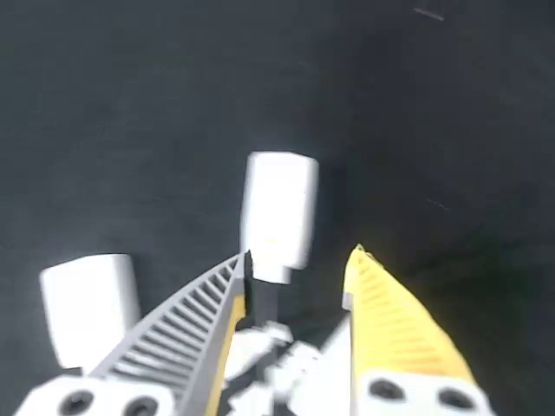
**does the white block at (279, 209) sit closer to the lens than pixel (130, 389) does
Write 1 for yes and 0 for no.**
0

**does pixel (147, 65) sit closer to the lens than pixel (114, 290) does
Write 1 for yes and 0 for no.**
0

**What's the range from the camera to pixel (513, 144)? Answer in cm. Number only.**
19.3

